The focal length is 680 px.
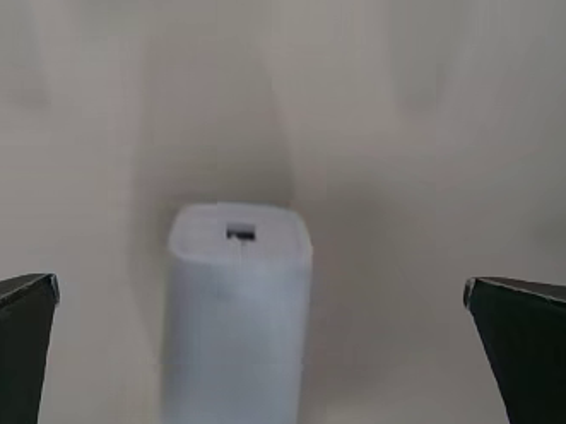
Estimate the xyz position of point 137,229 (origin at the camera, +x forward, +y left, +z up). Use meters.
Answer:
(0.141, 0.031, -0.004)

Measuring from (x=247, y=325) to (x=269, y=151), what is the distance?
0.044 m

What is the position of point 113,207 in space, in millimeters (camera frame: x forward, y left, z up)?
(140, 35, 1)

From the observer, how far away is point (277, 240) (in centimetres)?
11.7

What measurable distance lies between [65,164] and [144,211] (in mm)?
19

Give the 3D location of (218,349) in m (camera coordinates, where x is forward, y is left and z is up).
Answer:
(0.108, 0.011, -0.022)

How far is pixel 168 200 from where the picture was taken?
140 mm

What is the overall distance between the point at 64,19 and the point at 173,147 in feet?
0.108

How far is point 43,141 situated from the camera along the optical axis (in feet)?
0.445

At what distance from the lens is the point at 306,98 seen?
0.137 m

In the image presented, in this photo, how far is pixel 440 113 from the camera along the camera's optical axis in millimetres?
140

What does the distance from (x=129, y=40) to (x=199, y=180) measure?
0.102 feet

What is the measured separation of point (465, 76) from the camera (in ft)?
0.457

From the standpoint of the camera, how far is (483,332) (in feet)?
0.347

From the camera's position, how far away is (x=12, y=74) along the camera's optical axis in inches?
5.20

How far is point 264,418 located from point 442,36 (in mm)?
80

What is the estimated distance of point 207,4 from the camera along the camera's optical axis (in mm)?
132

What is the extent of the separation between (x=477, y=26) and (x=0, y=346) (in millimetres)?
107

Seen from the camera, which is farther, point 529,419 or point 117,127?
point 117,127

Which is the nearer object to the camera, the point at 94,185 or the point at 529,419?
the point at 529,419
